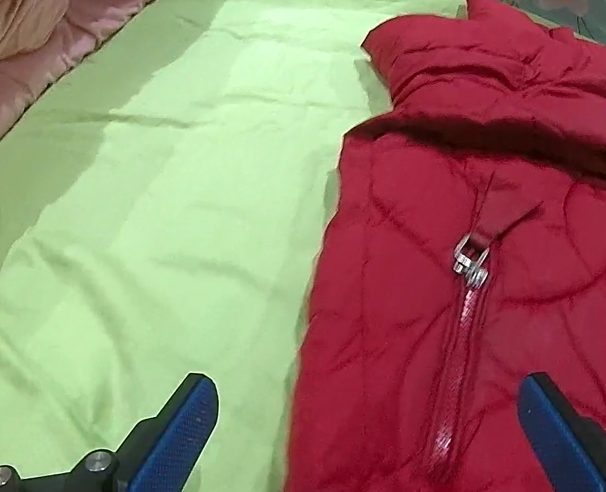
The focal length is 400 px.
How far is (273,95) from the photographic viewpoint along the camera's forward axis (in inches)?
13.31

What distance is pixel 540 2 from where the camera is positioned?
422mm

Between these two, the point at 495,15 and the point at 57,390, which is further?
the point at 495,15

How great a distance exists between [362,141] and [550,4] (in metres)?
0.448

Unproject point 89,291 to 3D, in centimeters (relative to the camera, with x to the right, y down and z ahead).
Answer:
(-12.6, 2.5, 20.9)

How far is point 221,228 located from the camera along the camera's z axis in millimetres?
239

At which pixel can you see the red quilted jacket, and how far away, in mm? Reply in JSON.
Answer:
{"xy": [548, 348], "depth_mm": 161}

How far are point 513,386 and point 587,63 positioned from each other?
1.010ft

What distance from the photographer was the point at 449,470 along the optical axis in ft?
0.413

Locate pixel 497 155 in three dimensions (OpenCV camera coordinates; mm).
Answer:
(134, -65, 250)

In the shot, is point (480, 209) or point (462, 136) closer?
point (480, 209)

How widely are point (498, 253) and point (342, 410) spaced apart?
0.128 meters

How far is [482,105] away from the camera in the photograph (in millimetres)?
245

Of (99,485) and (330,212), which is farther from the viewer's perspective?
(330,212)

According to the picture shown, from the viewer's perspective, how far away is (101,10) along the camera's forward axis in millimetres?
408

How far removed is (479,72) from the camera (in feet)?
0.888

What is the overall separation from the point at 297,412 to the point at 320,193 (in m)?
0.153

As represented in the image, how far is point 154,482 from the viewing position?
7.2cm
